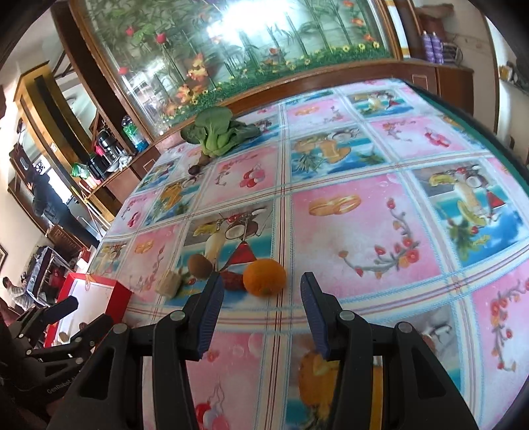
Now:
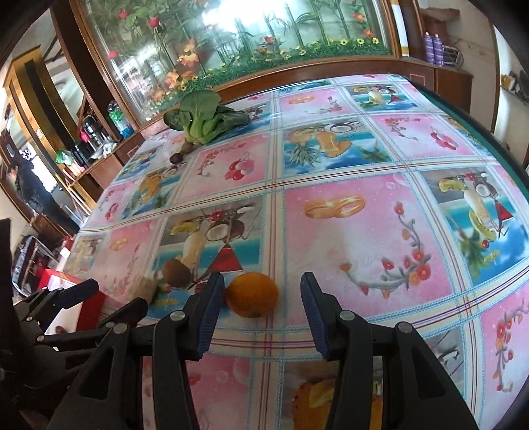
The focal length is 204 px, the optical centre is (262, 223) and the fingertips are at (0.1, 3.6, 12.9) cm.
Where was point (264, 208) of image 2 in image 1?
[274, 210]
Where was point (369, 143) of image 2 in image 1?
[367, 148]
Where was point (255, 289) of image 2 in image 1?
[265, 276]
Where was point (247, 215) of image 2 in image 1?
[260, 216]
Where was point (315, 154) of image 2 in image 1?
[318, 161]
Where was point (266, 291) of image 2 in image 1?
[276, 276]
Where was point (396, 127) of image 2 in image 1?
[392, 131]
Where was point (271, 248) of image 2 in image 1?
[281, 242]
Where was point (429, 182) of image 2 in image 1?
[420, 179]
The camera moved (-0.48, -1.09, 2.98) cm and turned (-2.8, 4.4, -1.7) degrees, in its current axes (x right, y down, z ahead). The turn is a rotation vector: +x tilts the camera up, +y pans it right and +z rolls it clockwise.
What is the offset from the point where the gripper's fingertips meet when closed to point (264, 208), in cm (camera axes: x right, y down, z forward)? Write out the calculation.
In image 1: (274, 210)
Lens distortion: small
With the camera's turn undone = (274, 210) rotated by (2.8, -4.4, 1.7) degrees = (259, 200)
Parallax in y = 200 - 208 = -8 px, too small to triangulate
Depth by eye ≈ 18.6 cm
Right of the camera = (x - centre x) × depth / focal length = (264 - 262) × 18.6 / 204 = 0.2 cm
Down from the camera = (y - centre y) × depth / focal length = (208 - 223) × 18.6 / 204 = -1.4 cm
Offset = (right, down, depth) - fingertips = (0.2, -1.4, 18.6) - (0.1, 3.6, 12.9) = (0.1, -5.0, 5.7) cm
Between the fingers? no
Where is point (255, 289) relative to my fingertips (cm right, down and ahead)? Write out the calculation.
In image 1: (265, 276)
Lens distortion: too large to triangulate
Depth by eye ≈ 11.0 cm
Right of the camera = (x - centre x) × depth / focal length = (255 - 262) × 11.0 / 204 = -0.4 cm
Down from the camera = (y - centre y) × depth / focal length = (289 - 223) × 11.0 / 204 = 3.6 cm
Offset = (right, down, depth) - fingertips = (-0.4, 3.6, 11.0) - (0.1, 3.6, 12.9) = (-0.5, 0.0, -1.9) cm
Between the fingers? yes
